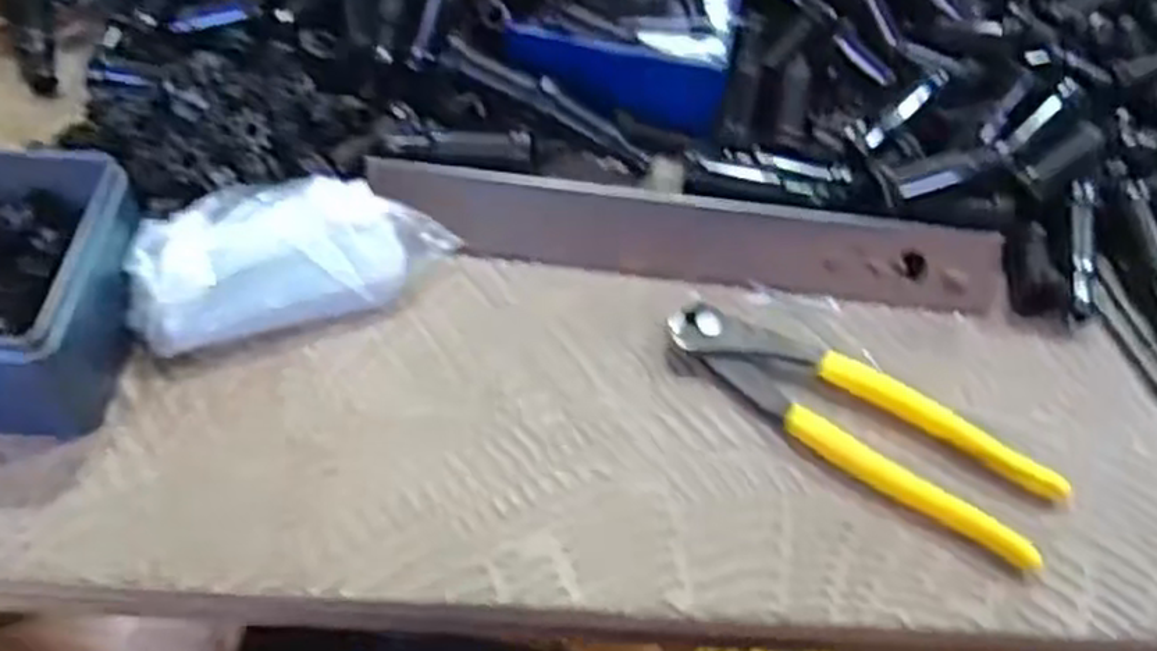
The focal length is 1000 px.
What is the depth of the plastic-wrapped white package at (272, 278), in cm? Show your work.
Opposite edges: (128, 320), (462, 240)
Physical size parallel to the image plane: about 14.6 cm
Size in pixels = sqrt((462 - 128)^2 + (320 - 240)^2) = 343 px
Distance = focal length * physical size / size in pixels = 1000 * 14.6 / 343 = 42.6 cm
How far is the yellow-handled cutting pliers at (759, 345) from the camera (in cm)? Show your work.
Opposite edges: (668, 329), (1040, 552)
Physical size parallel to the image plane: about 17.9 cm
Size in pixels = sqrt((1040 - 668)^2 + (552 - 329)^2) = 434 px
Distance = focal length * physical size / size in pixels = 1000 * 17.9 / 434 = 41.2 cm
